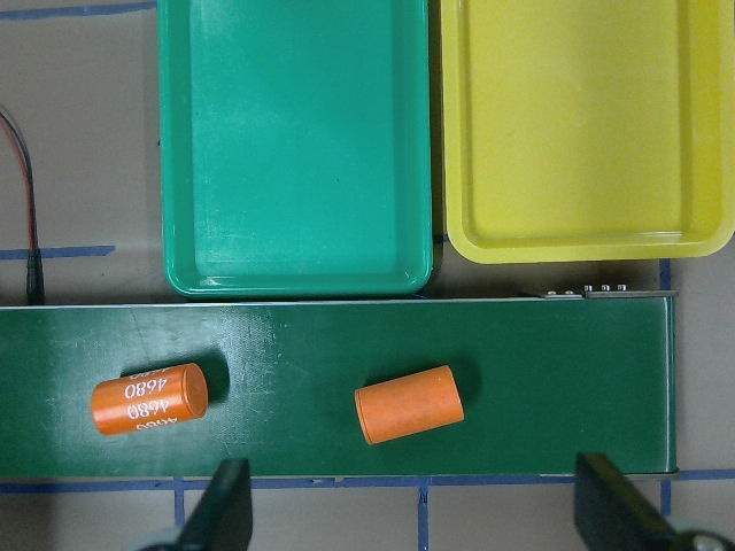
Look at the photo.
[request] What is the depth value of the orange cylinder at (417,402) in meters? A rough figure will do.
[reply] 0.43
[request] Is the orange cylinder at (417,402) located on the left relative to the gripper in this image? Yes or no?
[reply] no
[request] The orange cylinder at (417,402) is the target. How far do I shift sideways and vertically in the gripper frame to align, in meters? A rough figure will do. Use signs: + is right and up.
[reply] 0.03, -0.07
